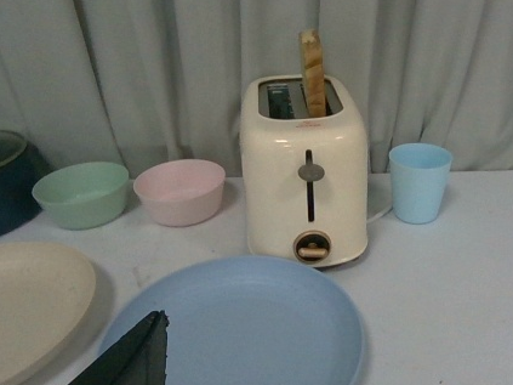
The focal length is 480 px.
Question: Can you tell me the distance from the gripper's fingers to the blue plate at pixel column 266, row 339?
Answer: Looks like 358 millimetres.

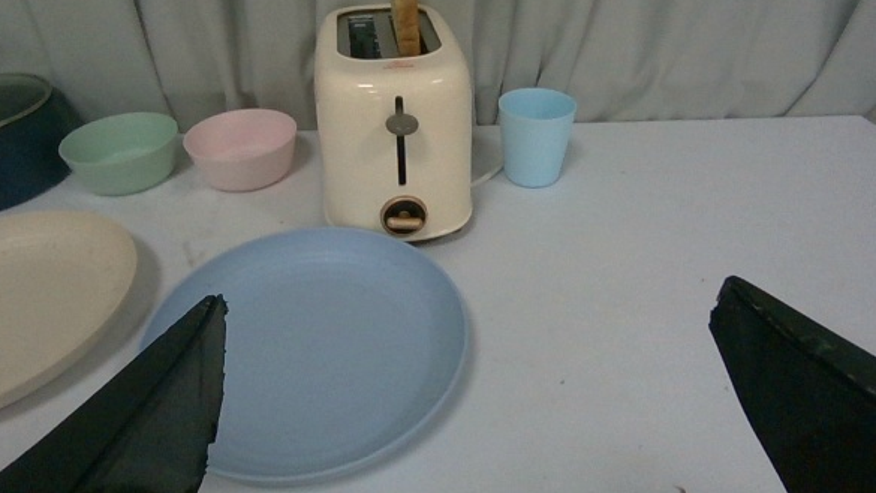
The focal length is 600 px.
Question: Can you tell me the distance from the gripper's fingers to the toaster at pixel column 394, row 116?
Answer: Looks like 361 millimetres.

